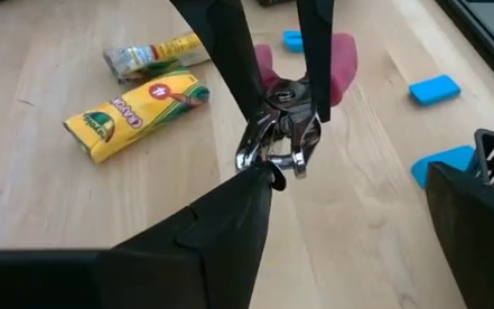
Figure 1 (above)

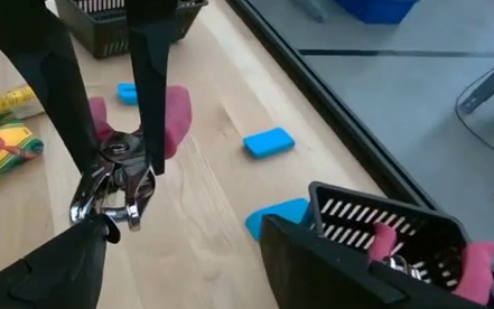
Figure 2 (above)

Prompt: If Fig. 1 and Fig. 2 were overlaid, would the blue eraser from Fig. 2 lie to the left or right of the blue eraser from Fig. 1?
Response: left

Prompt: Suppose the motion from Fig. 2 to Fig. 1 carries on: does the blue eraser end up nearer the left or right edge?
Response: right

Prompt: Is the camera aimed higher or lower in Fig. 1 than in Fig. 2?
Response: lower

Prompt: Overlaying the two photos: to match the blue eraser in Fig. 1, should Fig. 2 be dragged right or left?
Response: right

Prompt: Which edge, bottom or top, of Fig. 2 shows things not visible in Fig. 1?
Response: top

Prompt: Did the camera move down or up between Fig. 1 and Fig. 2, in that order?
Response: up

